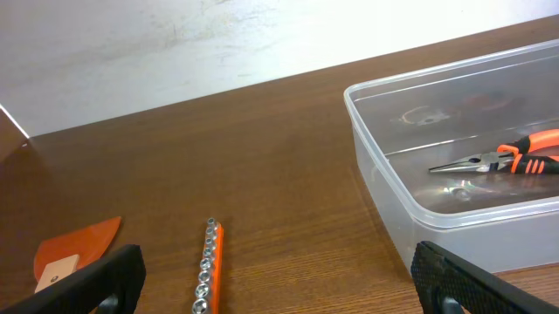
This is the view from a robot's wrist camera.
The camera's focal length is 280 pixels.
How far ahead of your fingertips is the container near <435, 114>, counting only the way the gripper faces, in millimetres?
237 mm
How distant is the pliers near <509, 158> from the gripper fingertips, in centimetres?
31.1 cm
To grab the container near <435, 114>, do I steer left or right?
right
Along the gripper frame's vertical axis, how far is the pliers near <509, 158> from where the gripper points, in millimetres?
down by 57 mm
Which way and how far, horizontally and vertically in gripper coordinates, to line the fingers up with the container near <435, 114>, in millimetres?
right by 175 mm, down by 24 mm
